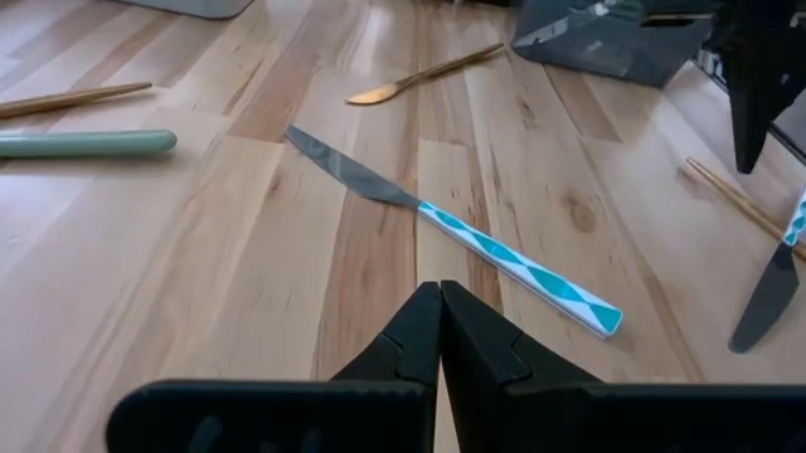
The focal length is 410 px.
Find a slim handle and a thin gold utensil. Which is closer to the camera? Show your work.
Slim handle: at (600, 316), depth ~ 19.9 cm
Thin gold utensil: at (370, 98), depth ~ 32.5 cm
Compare the depths: 19.9 < 32.5
Closer to the camera: slim handle
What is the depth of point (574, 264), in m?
0.235
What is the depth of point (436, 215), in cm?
23.7
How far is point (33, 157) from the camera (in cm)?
22.2
